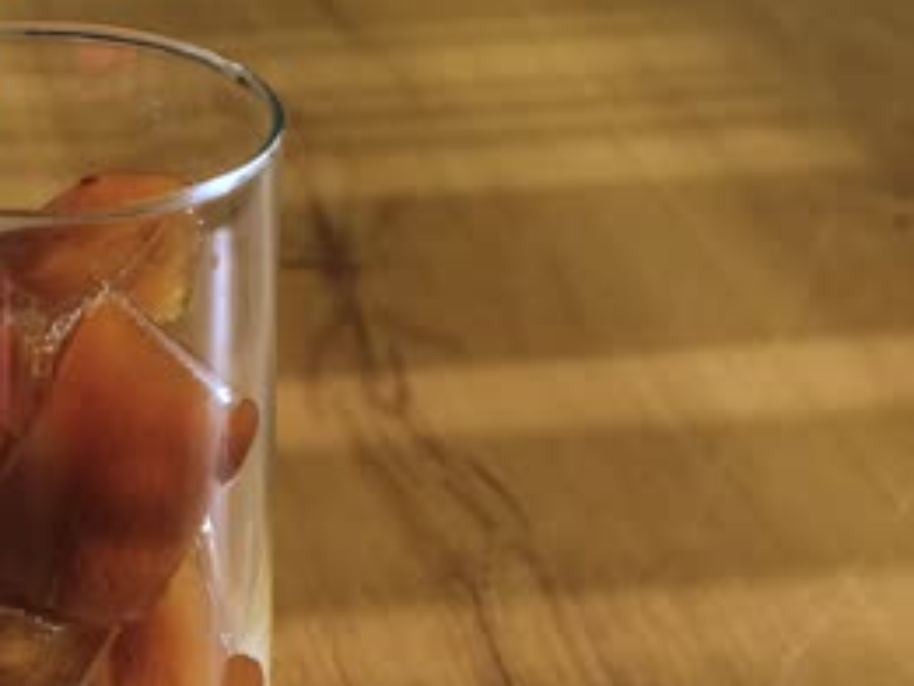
The distance between the lens and the glass rim @ (33, 33) is 25.2 inches.
The coffee ice cube @ (99, 477) lies at roughly 23.3 inches from the camera.
From where the picture was taken, the tall drinking glass @ (26, 530) is about 23.3 inches away.
Out of pixel (1, 355) and pixel (772, 376), closest to the camera is pixel (1, 355).
In this image, the depth of pixel (702, 425) is roughly 32.3 inches.
In this image, the depth of pixel (782, 229) is roughly 35.3 inches.
